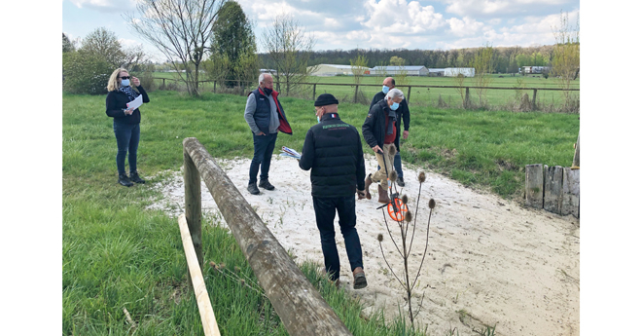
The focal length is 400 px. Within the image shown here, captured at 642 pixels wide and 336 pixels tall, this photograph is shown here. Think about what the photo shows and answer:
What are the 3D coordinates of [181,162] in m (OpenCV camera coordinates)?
(-3.00, -0.13, 8.66)

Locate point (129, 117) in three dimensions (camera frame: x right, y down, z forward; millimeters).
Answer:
(-3147, -833, 6641)

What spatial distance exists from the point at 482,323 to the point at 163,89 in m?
26.3

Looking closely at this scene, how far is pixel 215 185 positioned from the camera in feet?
7.43

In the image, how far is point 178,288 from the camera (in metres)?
3.14

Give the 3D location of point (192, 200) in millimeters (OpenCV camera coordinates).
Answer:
(-909, 226, 2844)

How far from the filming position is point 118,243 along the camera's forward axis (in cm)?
359

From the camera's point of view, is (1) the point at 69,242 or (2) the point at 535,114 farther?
(2) the point at 535,114

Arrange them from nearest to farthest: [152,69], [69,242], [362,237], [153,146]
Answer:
1. [69,242]
2. [362,237]
3. [153,146]
4. [152,69]

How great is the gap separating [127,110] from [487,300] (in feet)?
18.9

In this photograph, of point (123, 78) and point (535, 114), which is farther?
point (535, 114)

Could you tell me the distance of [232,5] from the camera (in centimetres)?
2572

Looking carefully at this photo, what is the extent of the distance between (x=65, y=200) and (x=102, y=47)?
24.9 metres

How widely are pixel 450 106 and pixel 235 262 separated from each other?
16.3 m

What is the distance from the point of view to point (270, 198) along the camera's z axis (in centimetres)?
664

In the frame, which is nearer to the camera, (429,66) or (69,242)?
(69,242)

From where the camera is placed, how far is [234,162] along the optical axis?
892 centimetres

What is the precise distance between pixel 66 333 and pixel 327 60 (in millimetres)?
45964

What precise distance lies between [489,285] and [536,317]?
0.56m

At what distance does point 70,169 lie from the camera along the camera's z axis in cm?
758

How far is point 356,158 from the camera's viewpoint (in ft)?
13.1

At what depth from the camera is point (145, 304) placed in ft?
9.04

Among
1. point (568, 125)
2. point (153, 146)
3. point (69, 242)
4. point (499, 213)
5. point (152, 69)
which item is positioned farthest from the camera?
point (152, 69)
